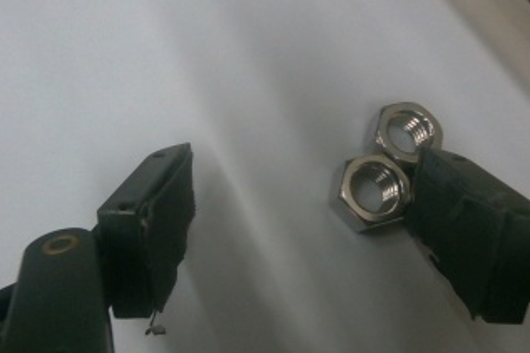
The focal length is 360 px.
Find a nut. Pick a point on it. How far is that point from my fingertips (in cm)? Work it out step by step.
Where the fingertips would meet: pixel (295, 173), depth ≈ 11.2 cm
Nut: pixel (372, 199), depth ≈ 11.5 cm
Ahead = object depth − fingertip depth = 11.5 − 11.2 = 0.3 cm
Right of the fingertips ≈ 2.5 cm
Down from the fingertips ≈ 0.9 cm
Distance = √(ahead² + right² + down²) = √(0.3² + 2.5² + 0.9²) = 2.7 cm
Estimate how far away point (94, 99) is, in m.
0.121
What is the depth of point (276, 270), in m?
0.108
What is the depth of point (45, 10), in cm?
13.0
